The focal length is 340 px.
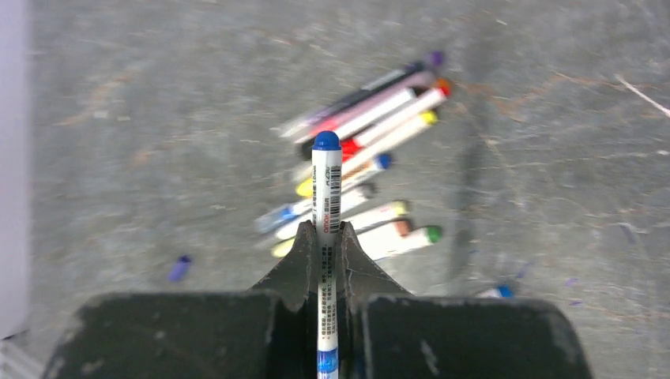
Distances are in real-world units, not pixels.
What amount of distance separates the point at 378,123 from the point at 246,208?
15.5 centimetres

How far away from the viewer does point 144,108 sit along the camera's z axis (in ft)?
1.276

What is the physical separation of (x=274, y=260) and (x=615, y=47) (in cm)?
29.0

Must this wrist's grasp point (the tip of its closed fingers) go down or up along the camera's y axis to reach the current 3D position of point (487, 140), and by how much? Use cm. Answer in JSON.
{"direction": "up", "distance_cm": 5.1}

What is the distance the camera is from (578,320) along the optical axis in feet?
0.698

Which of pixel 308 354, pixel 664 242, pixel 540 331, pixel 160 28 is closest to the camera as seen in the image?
pixel 540 331

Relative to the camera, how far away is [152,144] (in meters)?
0.386

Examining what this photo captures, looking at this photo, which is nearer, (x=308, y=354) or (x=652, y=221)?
(x=308, y=354)

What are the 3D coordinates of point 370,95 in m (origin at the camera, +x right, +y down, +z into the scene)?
(0.029, -0.074, 0.265)

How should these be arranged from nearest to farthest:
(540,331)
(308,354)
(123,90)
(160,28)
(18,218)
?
(540,331) < (308,354) < (160,28) < (123,90) < (18,218)

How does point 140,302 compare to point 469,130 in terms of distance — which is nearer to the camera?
point 140,302

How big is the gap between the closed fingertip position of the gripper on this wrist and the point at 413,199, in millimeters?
123

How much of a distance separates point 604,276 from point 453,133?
12.7cm

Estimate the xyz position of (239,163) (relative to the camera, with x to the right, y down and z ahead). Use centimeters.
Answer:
(-9.0, -2.6, 33.0)

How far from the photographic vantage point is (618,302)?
20.4 cm

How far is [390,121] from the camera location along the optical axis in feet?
0.808

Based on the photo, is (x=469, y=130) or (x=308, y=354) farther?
(x=469, y=130)

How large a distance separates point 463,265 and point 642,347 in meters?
0.106

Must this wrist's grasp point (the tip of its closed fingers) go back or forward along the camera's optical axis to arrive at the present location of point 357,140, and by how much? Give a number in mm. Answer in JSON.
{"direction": "forward", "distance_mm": 109}

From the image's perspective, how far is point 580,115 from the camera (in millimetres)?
208

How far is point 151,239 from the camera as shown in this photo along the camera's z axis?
0.394 metres

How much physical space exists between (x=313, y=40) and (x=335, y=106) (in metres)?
0.061

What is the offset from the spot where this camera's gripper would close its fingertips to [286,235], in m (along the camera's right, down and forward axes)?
(-0.039, 0.022, 0.148)

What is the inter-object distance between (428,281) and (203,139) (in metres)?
0.256

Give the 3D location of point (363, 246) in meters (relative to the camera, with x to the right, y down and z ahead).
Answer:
(0.023, 0.043, 0.265)

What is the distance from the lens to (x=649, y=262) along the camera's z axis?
0.196 meters

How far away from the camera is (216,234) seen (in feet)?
1.141
